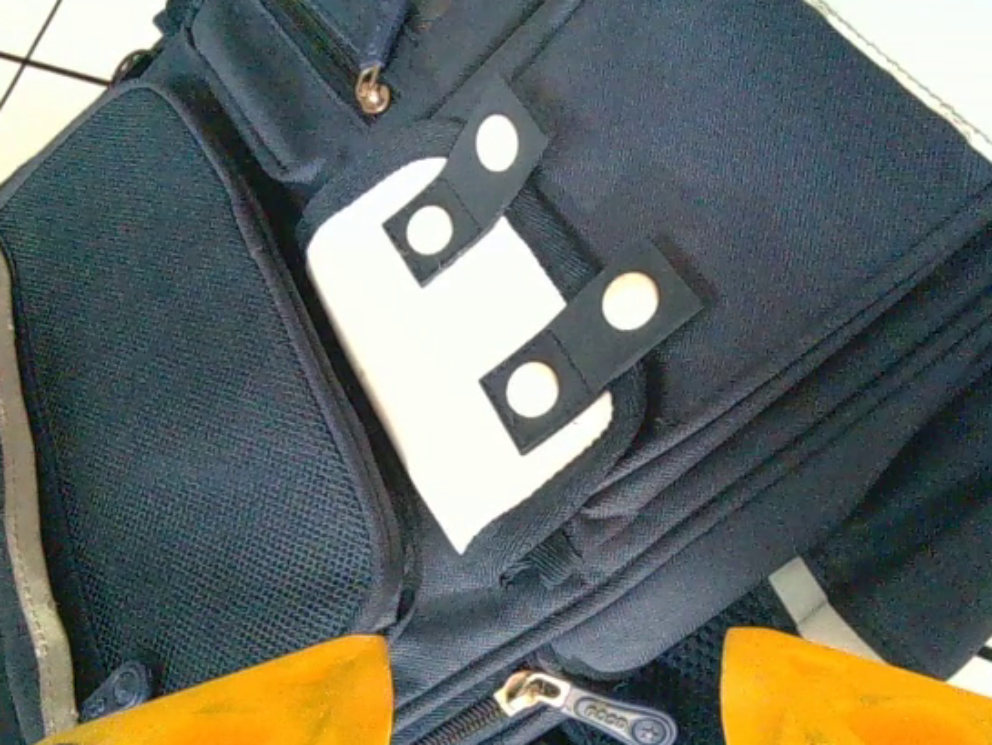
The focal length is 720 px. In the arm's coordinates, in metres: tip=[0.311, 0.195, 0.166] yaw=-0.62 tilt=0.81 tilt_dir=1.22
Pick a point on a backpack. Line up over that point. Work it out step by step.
Backpack: pixel (546, 323)
Where the gripper would land: (650, 653)
Offset right in the picture ~ -0.019 m
Offset up in the picture ~ 0.082 m
Picture right, in the arm's axes = (cos(yaw), sin(yaw)) = (cos(-0.62), sin(-0.62)) = (0.814, -0.581)
Picture up, in the arm's axes = (-sin(yaw), cos(yaw)) = (0.581, 0.814)
Move = offset right * picture right + offset up * picture up = -0.019 * (0.814, -0.581) + 0.082 * (0.581, 0.814) = (0.032, 0.078) m
Goal = tip + move = (0.311, 0.195) + (0.032, 0.078) = (0.343, 0.273) m
Distance to move = sqrt(0.032**2 + 0.078**2) = 0.084 m
Lined up already (within 0.02 m)? 0.084 >= 0.02, so no
